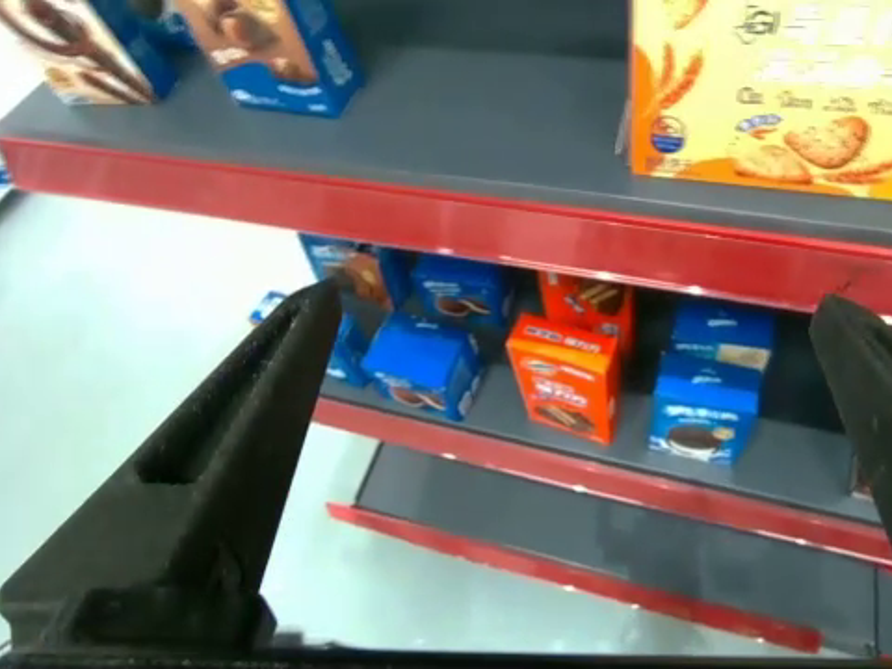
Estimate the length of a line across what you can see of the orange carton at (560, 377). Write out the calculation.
True size: about 10.6 cm
Edges: (513, 364), (615, 392)
Apparent size = sqrt((615 - 513)^2 + (392 - 364)^2) = 106 px
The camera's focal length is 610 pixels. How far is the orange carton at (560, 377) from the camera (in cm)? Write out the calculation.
Distance = focal length * true size / apparent size = 610 * 10.6 / 106 = 61.0 cm
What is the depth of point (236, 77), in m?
0.41
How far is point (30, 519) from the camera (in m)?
1.37
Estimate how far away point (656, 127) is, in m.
0.32
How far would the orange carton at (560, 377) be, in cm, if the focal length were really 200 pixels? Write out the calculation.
Distance = focal length * true size / apparent size = 200 * 10.6 / 106 = 20.0 cm
